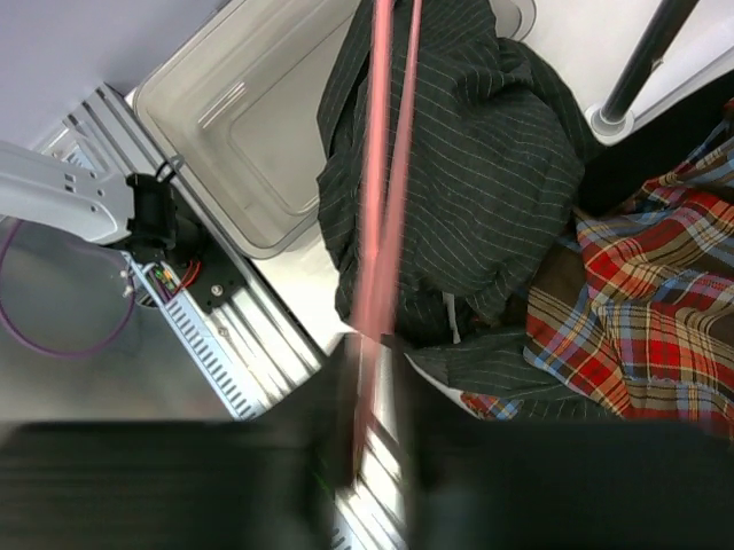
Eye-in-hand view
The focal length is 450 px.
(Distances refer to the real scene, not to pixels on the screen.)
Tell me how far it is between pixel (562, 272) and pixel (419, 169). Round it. about 0.16 m
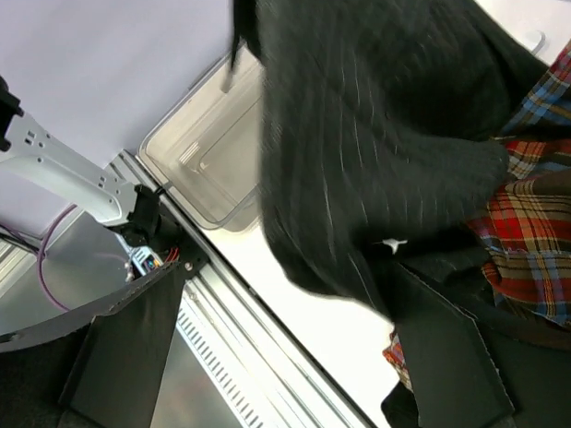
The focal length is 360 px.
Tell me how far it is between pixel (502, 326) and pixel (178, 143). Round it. about 0.78 m
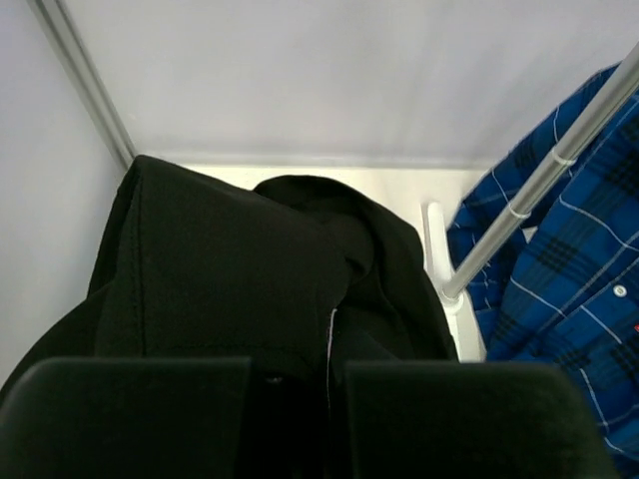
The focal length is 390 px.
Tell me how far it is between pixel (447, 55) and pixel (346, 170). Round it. about 0.26 m
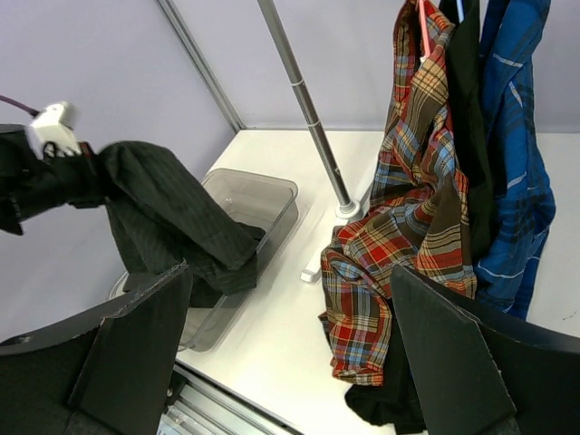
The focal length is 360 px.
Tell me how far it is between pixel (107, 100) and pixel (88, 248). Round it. about 0.37 m
